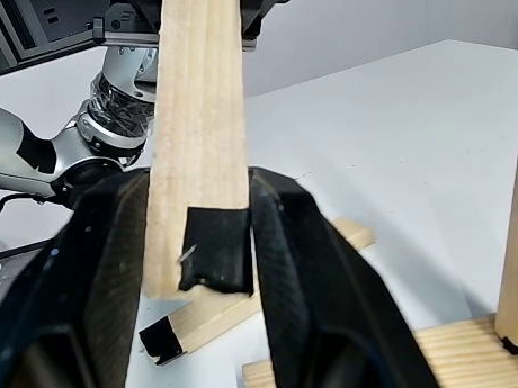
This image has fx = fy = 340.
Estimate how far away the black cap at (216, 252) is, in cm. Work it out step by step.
Real size ≈ 2.2 cm
Edges: (216, 208), (216, 290)
Apparent size = 290 - 208 = 82 px
Depth = focal length × real size / apparent size = 340 × 2.2 / 82 = 9.1 cm
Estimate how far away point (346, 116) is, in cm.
61.6
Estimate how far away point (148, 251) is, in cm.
9.3
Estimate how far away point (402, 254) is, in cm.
32.2
